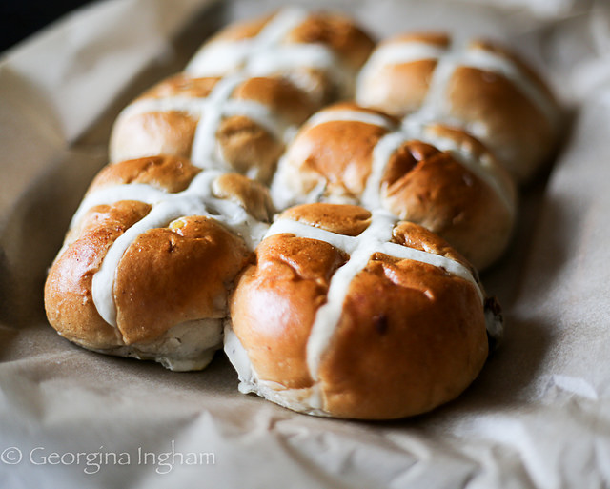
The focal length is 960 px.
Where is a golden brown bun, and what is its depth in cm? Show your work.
Location: (374, 328)
Opposite edges: (231, 305), (486, 343)
Size in pixels = sqrt((486 - 231)^2 + (343 - 305)^2) = 258 px
Real size ≈ 8.0 cm
Distance from the camera = focal length * real size / size in pixels = 960 * 8.0 / 258 = 29.8 cm
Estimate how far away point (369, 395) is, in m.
0.29
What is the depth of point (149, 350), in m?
0.32
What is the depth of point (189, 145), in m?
0.38
